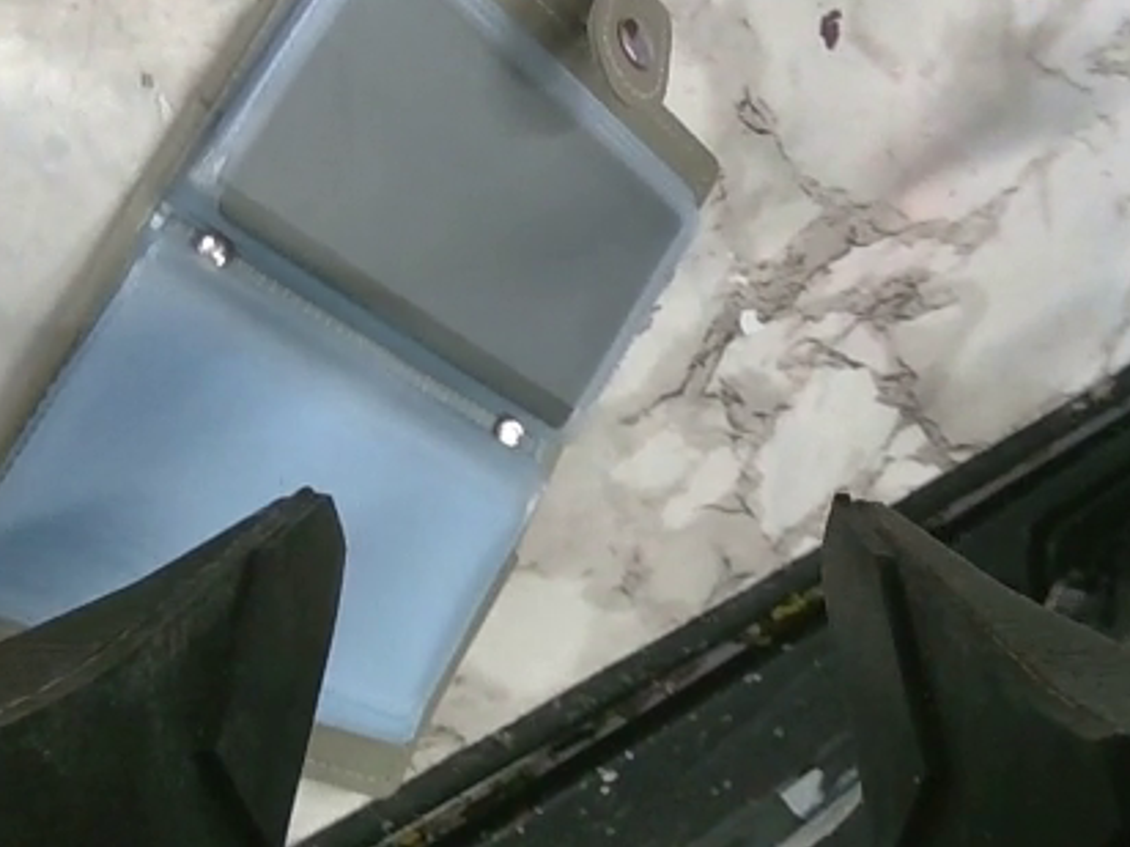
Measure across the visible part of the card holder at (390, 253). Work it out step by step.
Physical size ≈ 9.6 cm
Opposite edges: (115, 229), (549, 463)
Size in the image = √((549 − 115)² + (463 − 229)²) = 493 px
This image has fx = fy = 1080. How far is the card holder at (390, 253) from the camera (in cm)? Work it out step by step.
Depth = focal length × physical size ÷ size in the image = 1080 × 9.6 ÷ 493 = 21.0 cm
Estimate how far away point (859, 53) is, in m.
0.279
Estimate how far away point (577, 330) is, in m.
0.225
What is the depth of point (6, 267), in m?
0.169
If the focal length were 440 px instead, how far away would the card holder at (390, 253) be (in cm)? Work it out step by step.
Depth = focal length × physical size ÷ size in the image = 440 × 9.6 ÷ 493 = 8.6 cm
